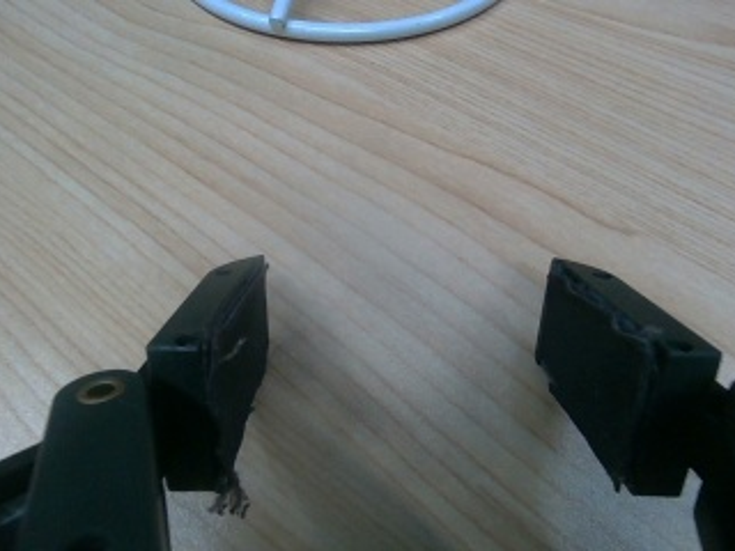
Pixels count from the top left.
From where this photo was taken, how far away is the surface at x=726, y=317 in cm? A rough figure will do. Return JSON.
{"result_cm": 12}
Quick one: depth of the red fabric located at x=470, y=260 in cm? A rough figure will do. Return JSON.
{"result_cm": null}
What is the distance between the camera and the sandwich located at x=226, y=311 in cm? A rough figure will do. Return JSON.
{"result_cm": null}
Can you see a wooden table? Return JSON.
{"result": true}
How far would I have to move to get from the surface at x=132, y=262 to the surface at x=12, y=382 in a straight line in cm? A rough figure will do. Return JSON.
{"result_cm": 4}
